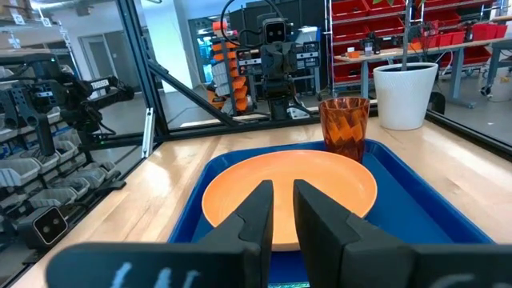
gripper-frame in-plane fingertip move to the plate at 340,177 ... Right by 0.120 m, then down by 0.136 m
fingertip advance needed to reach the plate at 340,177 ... 0.269 m
